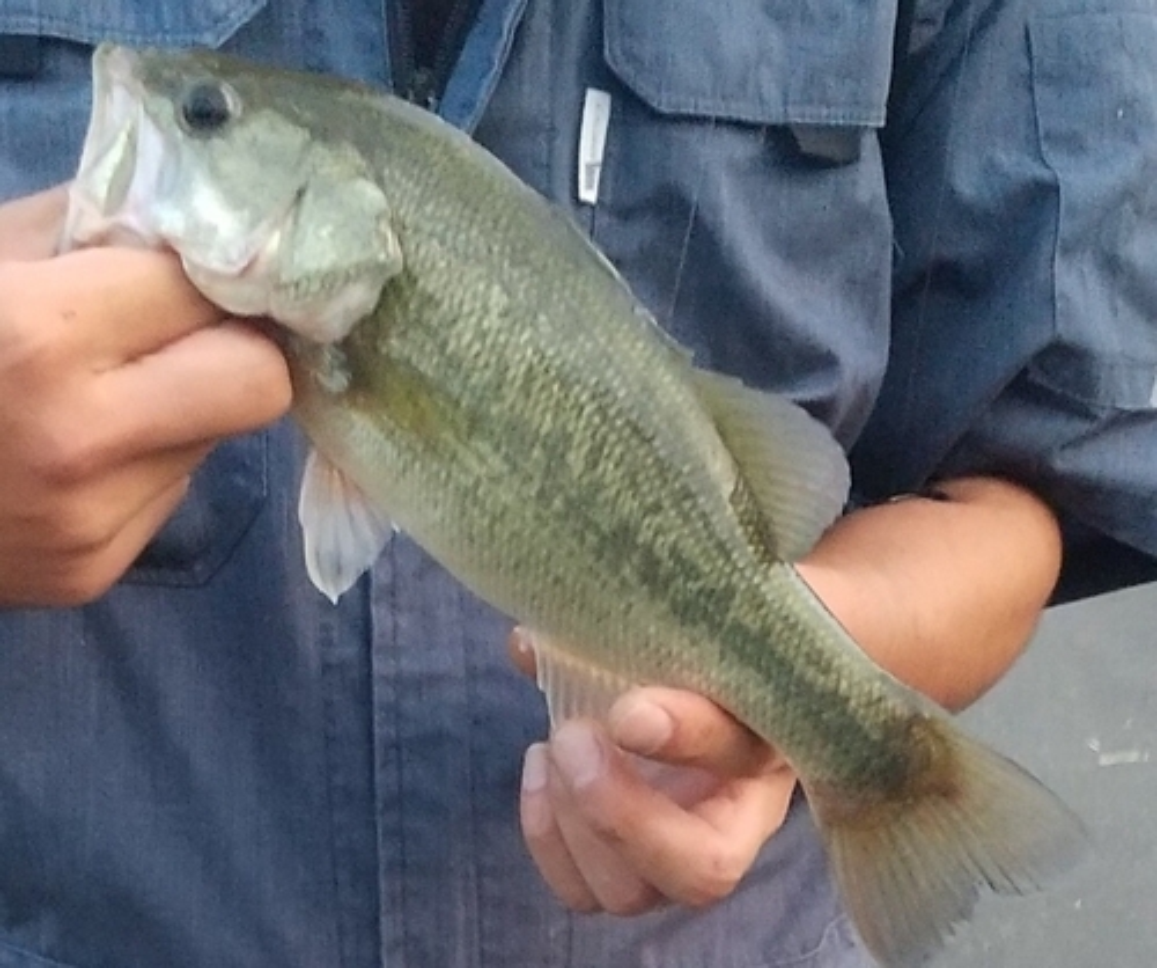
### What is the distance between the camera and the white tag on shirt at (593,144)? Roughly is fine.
Approximately 85 centimeters

